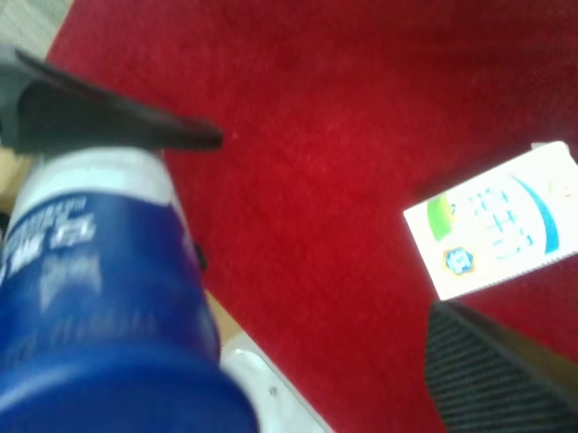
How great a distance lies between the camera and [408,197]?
0.394m

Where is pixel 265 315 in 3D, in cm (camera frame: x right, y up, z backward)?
(-2.4, -7.0, -44.3)

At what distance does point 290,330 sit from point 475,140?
195 millimetres

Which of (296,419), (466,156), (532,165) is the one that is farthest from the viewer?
(296,419)

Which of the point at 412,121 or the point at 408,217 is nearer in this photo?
the point at 408,217

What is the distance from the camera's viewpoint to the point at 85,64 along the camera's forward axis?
579 millimetres

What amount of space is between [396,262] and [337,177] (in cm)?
8.1

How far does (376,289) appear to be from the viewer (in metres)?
0.397

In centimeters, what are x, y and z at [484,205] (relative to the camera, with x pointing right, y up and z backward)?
(11.2, 1.3, -32.8)

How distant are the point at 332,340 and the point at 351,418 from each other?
0.056m

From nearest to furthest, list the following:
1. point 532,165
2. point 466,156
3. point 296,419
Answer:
point 532,165
point 466,156
point 296,419

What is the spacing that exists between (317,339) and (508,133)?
0.198 metres

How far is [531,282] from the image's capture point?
1.126 feet

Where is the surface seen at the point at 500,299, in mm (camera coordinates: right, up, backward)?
(131, -46, -354)

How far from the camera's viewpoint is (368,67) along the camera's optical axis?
0.423 m

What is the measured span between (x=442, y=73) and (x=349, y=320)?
18.9cm

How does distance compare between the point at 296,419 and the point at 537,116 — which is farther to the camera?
the point at 296,419

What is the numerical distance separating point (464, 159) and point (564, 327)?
0.124 m

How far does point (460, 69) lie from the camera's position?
39.0cm

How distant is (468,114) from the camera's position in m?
0.382

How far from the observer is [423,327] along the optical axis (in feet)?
1.238

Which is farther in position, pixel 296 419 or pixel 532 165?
pixel 296 419

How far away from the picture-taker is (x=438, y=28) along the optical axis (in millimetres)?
404
